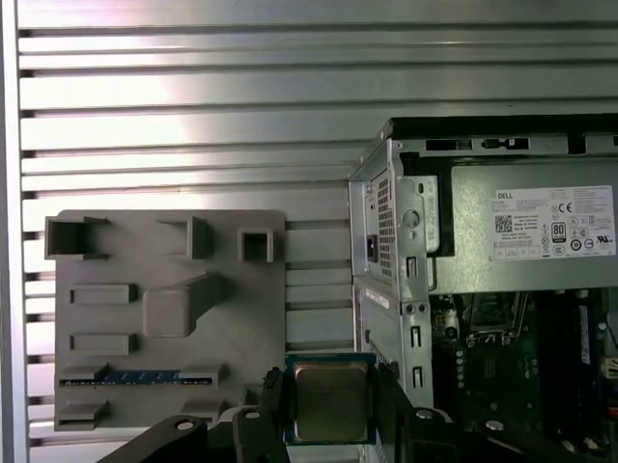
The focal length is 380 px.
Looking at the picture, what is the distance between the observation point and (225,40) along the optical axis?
381 millimetres

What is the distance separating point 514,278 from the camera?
226mm

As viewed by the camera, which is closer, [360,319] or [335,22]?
[360,319]

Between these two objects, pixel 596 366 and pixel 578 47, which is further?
pixel 578 47

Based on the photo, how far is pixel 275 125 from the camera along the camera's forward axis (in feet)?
1.249

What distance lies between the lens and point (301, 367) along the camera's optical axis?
0.485 ft

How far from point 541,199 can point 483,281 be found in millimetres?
61

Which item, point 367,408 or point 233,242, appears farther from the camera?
point 233,242

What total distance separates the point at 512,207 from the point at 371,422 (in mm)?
153

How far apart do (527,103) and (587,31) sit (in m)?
0.102

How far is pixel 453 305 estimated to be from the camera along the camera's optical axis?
0.365 meters

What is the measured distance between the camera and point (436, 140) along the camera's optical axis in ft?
0.706

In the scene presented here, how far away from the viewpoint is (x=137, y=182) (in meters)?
0.374

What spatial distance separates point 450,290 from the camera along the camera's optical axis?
22.4 cm

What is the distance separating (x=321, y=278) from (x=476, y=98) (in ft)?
0.800

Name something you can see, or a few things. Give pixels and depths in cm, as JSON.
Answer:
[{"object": "cpu", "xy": [330, 399], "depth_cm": 14.8}]

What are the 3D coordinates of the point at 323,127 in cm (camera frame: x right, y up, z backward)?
(1.5, 10.9, -38.3)

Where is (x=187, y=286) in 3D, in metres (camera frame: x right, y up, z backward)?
(-0.078, -0.032, -0.244)
